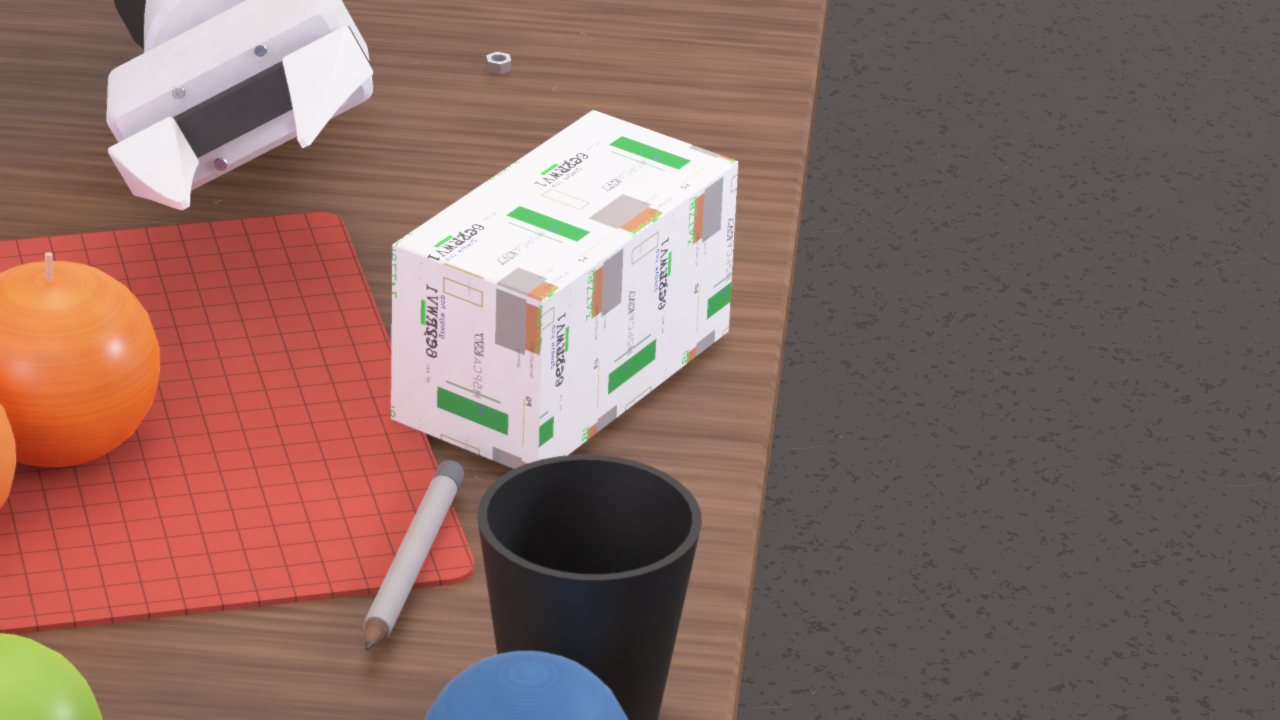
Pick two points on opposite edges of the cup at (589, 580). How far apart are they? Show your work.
Actual size ≈ 6.5 cm
Opposite edges: (483, 557), (683, 601)
Apparent size = √((683 − 483)² + (601 − 557)²) = 205 px
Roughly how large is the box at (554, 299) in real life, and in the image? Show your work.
Actual size ≈ 15.2 cm
Opposite edges: (391, 409), (736, 177)
Apparent size = √((736 − 391)² + (409 − 177)²) = 416 px
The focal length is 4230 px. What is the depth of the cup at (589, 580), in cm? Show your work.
Depth = focal length × actual size ÷ apparent size = 4230 × 6.5 ÷ 205 = 134.1 cm
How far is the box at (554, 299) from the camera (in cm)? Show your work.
Depth = focal length × actual size ÷ apparent size = 4230 × 15.2 ÷ 416 = 154.6 cm
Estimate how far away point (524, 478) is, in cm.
135.1
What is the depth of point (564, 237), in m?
1.48
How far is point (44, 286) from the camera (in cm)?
144.8
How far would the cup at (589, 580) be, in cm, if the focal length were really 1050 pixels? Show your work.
Depth = focal length × actual size ÷ apparent size = 1050 × 6.5 ÷ 205 = 33.3 cm
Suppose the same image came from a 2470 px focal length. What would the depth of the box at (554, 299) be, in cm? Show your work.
Depth = focal length × actual size ÷ apparent size = 2470 × 15.2 ÷ 416 = 90.2 cm
